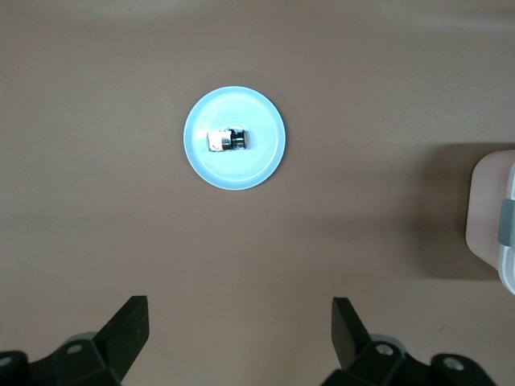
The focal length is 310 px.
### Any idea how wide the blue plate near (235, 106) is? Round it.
19cm

